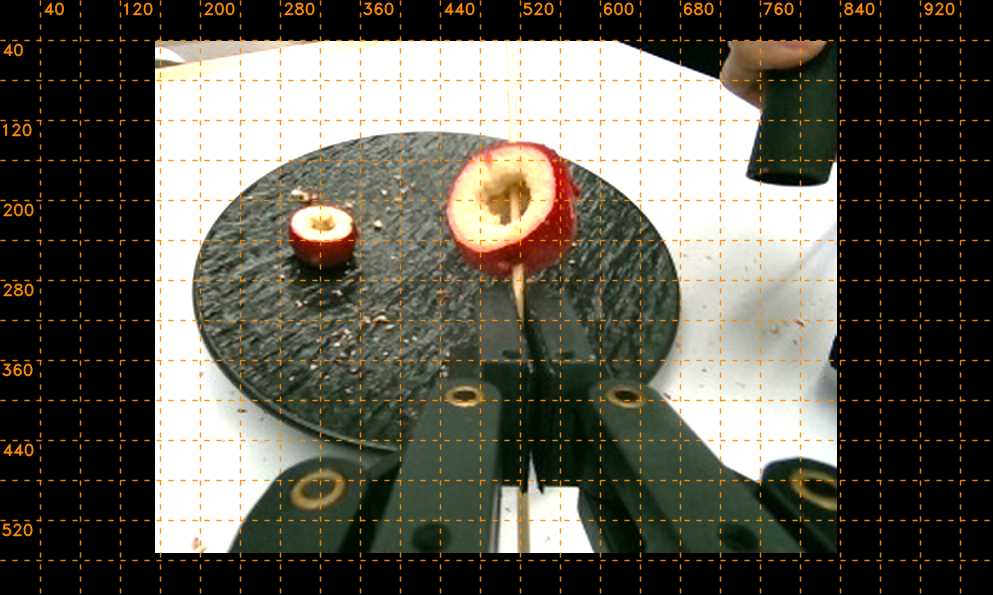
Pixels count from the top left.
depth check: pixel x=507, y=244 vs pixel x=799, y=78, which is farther pixel x=799, y=78
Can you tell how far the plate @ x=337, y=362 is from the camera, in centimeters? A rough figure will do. ~17 centimeters
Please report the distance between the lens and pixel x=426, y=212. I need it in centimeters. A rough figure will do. ~24 centimeters
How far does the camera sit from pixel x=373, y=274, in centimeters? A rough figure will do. ~21 centimeters
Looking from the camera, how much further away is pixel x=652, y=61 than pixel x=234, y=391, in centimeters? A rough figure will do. ~32 centimeters
